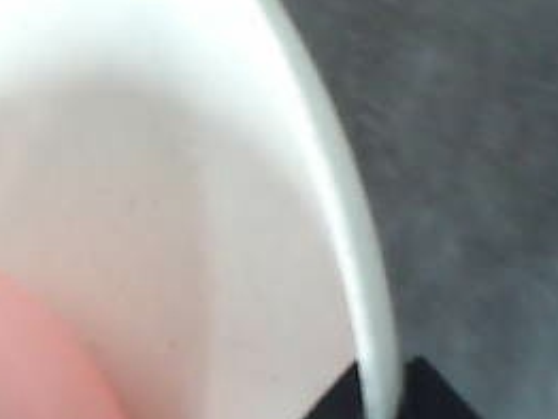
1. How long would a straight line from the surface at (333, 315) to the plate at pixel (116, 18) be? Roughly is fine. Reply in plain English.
I get 61 mm.
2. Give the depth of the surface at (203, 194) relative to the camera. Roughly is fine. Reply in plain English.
Around 152 mm.
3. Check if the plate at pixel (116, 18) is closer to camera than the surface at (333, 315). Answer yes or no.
No.
